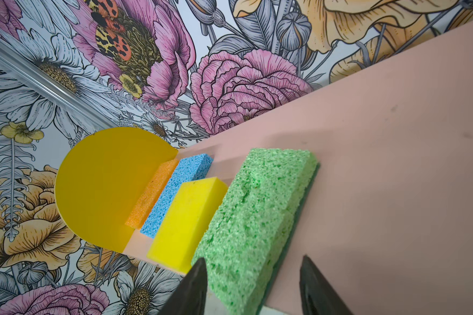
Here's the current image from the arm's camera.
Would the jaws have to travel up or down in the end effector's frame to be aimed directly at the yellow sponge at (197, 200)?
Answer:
Down.
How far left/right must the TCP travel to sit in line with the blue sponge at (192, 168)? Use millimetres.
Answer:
Left by 84 millimetres.
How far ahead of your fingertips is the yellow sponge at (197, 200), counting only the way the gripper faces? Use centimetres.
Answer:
8.9 centimetres.
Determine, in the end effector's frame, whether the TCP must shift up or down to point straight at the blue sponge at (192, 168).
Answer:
Down.
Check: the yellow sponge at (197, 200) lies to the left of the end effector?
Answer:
Yes.
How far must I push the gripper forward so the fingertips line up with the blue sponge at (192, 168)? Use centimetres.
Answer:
16.9 centimetres.
